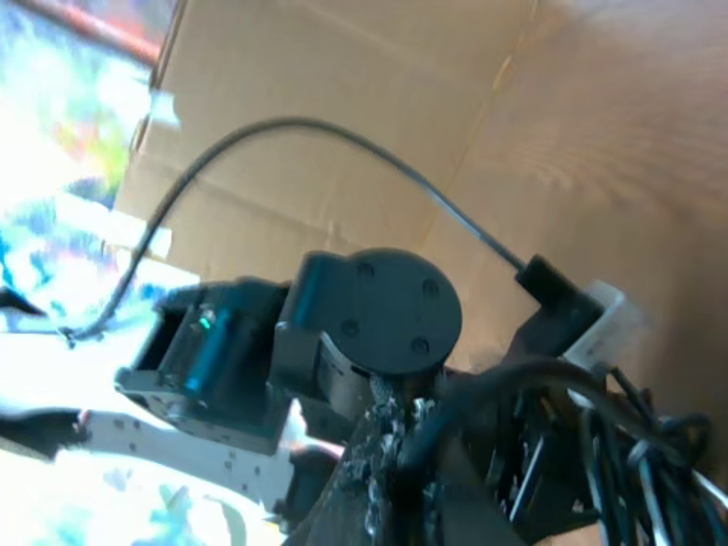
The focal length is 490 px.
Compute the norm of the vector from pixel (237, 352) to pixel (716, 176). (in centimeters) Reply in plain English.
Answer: Approximately 33 cm.
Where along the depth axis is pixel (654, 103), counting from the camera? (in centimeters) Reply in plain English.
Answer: 43 cm from the camera.
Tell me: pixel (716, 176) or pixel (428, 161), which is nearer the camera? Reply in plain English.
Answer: Pixel (716, 176), by the look of it.
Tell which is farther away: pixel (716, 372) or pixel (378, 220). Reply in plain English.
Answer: Pixel (378, 220) is the farther one.
